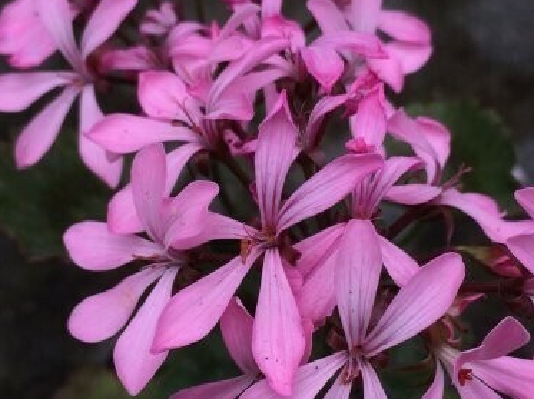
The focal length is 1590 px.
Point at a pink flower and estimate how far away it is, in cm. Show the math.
Location: (265, 246)
Endpoints: (256, 363), (285, 95)
Span in pixels = sqrt((285 - 256)^2 + (363 - 95)^2) = 270 px
Real span: about 5.0 cm
Depth = focal length * real span / span in pixels = 1590 * 5.0 / 270 = 29.4 cm
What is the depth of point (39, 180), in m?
0.420
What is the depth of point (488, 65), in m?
0.618
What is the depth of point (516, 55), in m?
0.623
